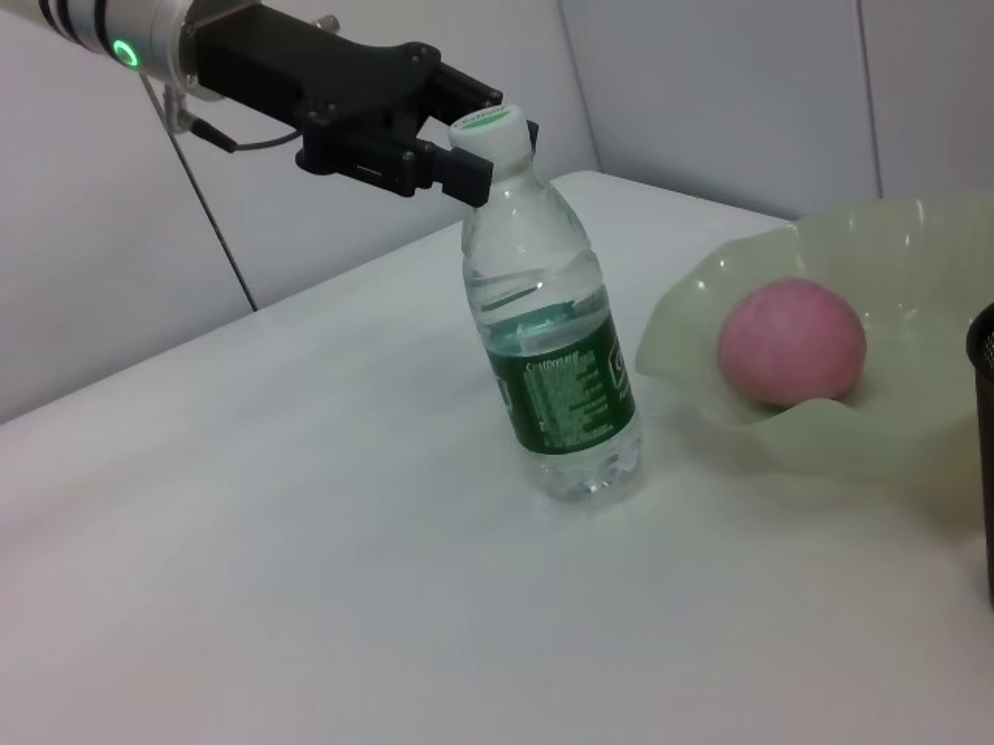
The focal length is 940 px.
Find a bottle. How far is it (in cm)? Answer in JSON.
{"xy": [536, 294], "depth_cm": 38.9}
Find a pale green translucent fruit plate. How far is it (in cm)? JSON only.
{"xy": [912, 263], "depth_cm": 48.8}
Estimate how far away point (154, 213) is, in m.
0.78
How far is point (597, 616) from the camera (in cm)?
38.2
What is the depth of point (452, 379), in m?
0.60
